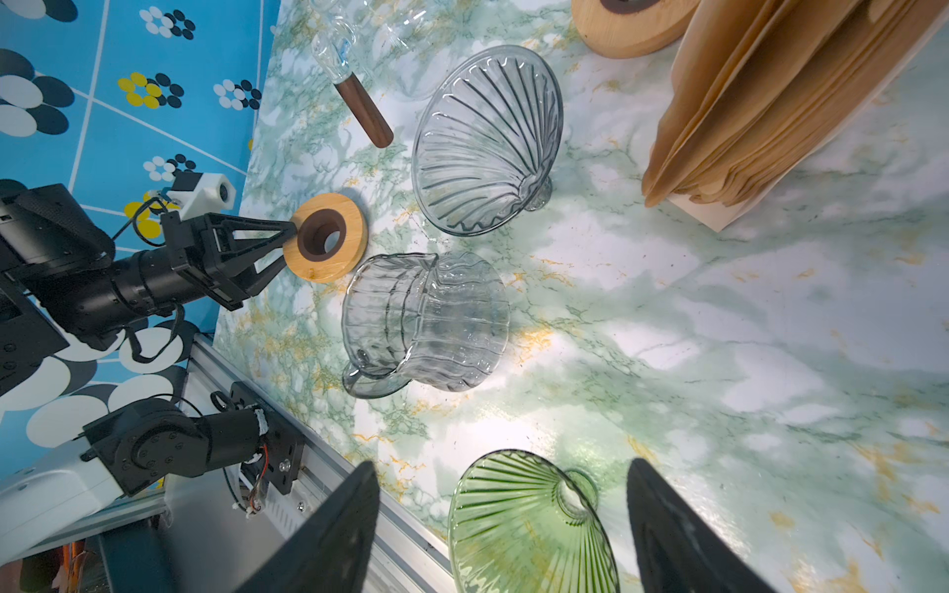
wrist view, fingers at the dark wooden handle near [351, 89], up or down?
up
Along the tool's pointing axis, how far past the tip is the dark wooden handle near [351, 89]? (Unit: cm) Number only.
27.1
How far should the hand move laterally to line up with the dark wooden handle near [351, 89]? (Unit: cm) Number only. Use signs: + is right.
-12.9
